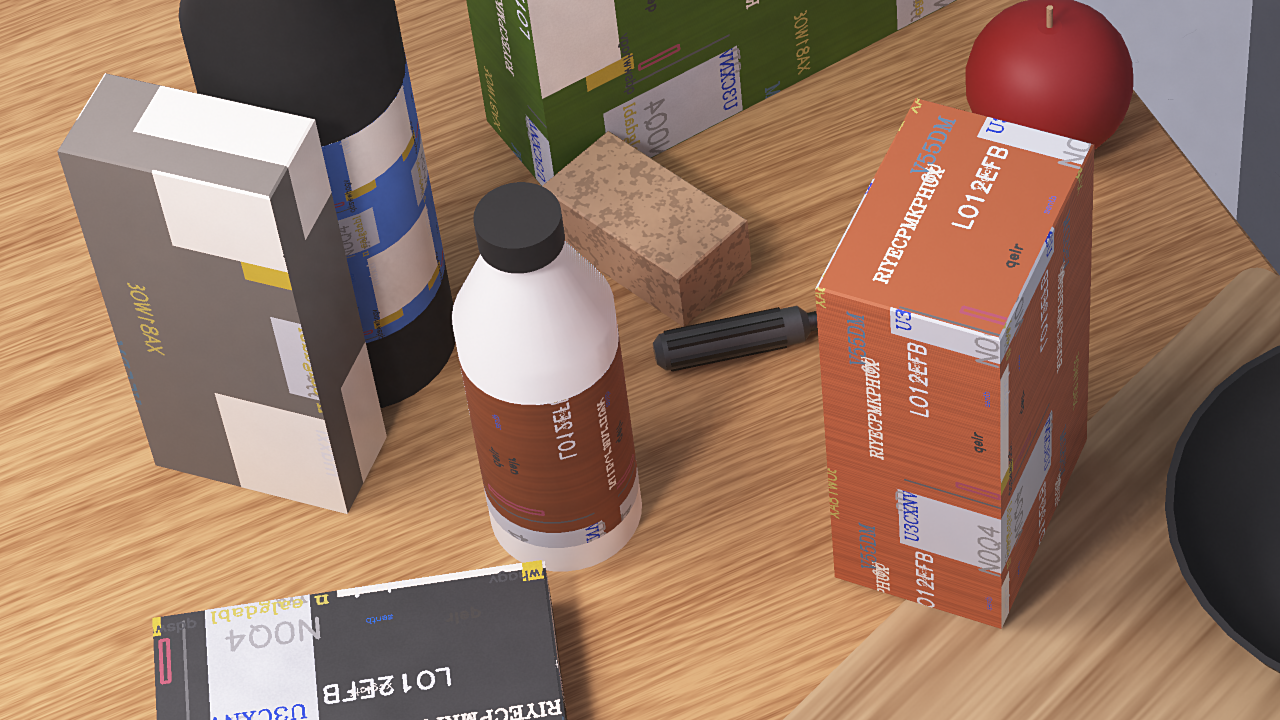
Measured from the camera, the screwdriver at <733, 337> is 4 ft away.
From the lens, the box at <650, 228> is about 4 ft away.
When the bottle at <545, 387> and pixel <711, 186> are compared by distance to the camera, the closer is the bottle at <545, 387>.
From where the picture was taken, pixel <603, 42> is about 4 ft away.
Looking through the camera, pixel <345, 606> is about 4 ft away.
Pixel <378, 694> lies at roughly 4 ft from the camera.
